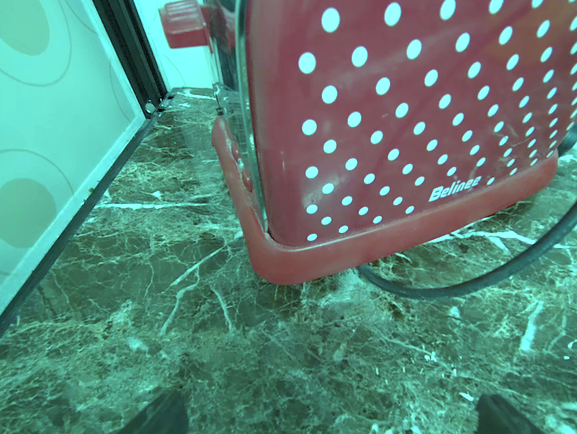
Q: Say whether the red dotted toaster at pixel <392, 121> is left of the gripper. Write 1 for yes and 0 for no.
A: 0
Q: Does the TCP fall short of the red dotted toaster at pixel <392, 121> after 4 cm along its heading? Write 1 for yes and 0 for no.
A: 1
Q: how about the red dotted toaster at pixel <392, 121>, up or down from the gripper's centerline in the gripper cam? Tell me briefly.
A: Up, as the camera sees it.
